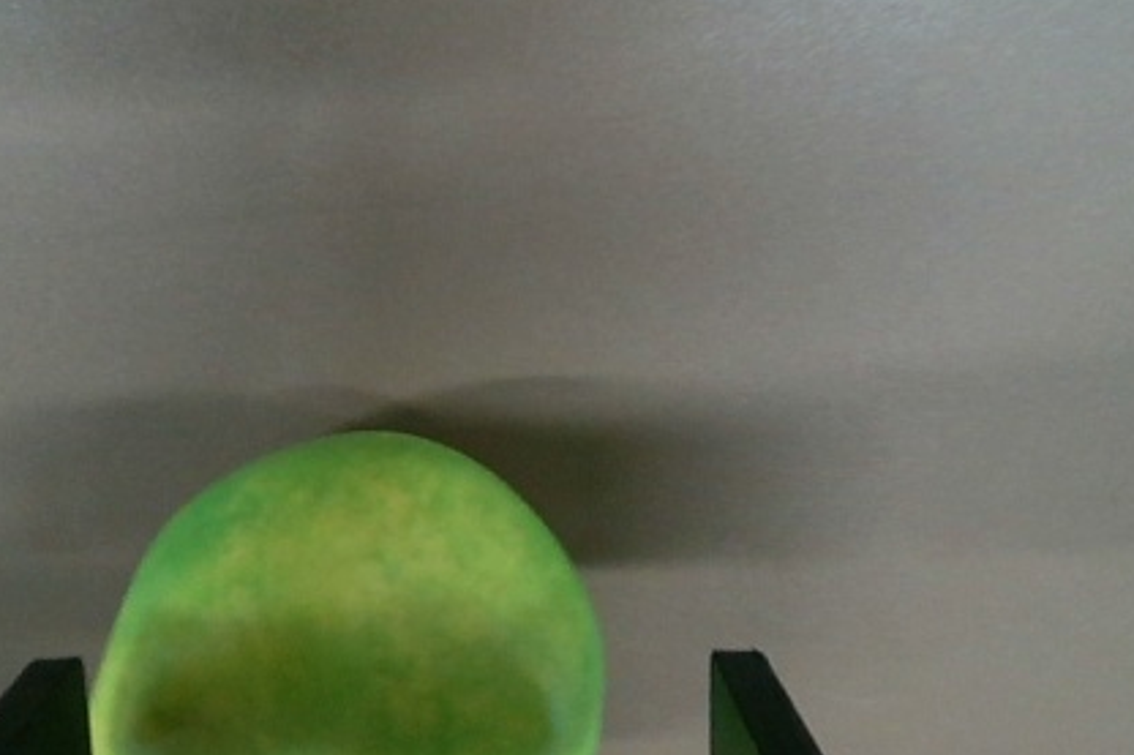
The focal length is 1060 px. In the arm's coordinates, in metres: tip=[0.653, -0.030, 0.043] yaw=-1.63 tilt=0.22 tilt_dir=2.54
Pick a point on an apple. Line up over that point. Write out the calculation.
Apple: at (353, 693)
Spot straight below the gripper: (400, 674)
Gap right in the image ~ -0.003 m
Gap up in the image ~ 0.011 m
Image right, in the arm's axes = (cos(yaw), sin(yaw)) = (cos(-1.63), sin(-1.63)) = (-0.059, -0.998)
Image up, in the arm's axes = (-sin(yaw), cos(yaw)) = (0.998, -0.059)
Move = gap right * image right + gap up * image up = -0.003 * (-0.059, -0.998) + 0.011 * (0.998, -0.059) = (0.011, 0.002) m
Goal = tip + move = (0.653, -0.030) + (0.011, 0.002) = (0.664, -0.028) m
Length of the move = sqrt(0.011**2 + 0.002**2) = 0.011 m
Lined up before the move (within 0.02 m)? 0.011 < 0.02, so yes
